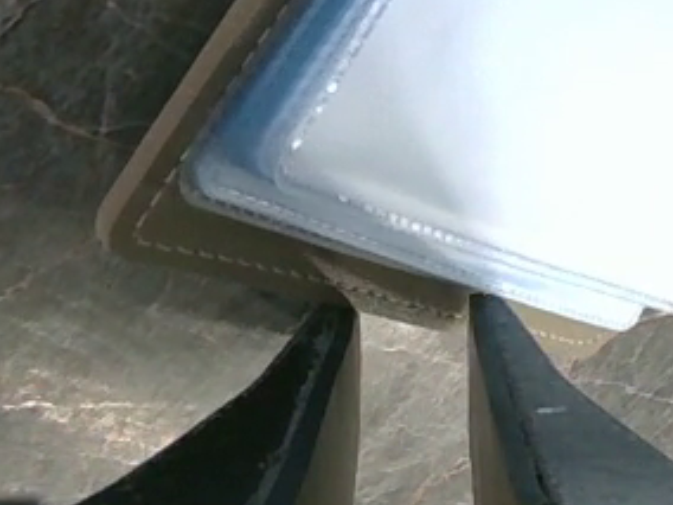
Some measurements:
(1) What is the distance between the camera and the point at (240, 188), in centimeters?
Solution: Its depth is about 11.8 centimeters.
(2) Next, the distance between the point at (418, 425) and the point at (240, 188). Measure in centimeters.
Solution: approx 8.0 centimeters
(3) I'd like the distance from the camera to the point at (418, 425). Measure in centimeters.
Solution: 18.4 centimeters from the camera.
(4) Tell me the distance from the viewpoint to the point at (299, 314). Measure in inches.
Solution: The camera is 5.8 inches from the point at (299, 314).
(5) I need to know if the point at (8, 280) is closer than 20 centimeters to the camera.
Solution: Yes
